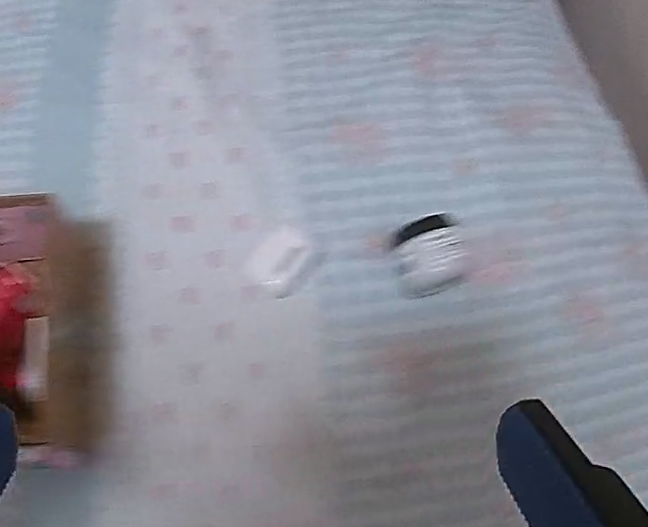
- shallower of point (x=17, y=386) and point (x=508, y=181): point (x=17, y=386)
- shallower of point (x=81, y=519) and point (x=80, y=290): point (x=81, y=519)
- shallower of point (x=116, y=229) and point (x=299, y=65): point (x=116, y=229)
- camera depth of point (x=120, y=135): 453 millimeters
- point (x=116, y=229) ↔ point (x=508, y=181) distance: 322 millimeters
